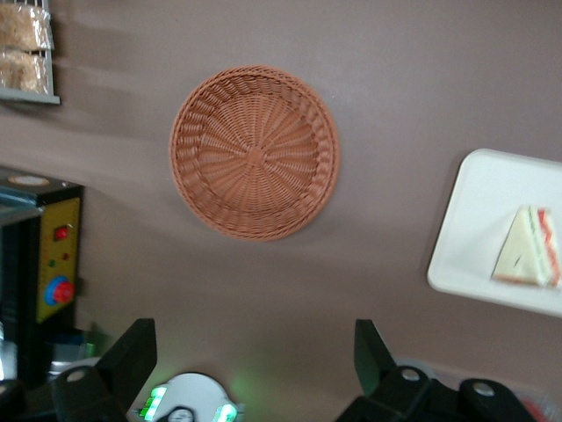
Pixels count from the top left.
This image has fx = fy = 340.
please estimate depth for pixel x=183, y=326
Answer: 0.732 m
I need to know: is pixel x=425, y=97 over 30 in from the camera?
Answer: no
